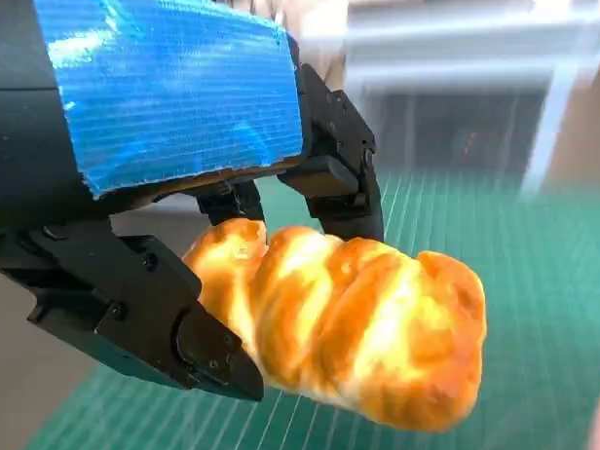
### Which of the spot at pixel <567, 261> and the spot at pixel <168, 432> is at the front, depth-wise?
the spot at pixel <168, 432>

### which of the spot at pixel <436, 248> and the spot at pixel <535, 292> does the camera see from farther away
the spot at pixel <436, 248>

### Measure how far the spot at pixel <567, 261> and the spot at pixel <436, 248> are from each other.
8.1 cm

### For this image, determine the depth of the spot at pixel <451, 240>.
27.8 cm

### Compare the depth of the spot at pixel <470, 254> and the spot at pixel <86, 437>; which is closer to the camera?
the spot at pixel <86, 437>

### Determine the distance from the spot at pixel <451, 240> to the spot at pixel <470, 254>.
2.0 cm

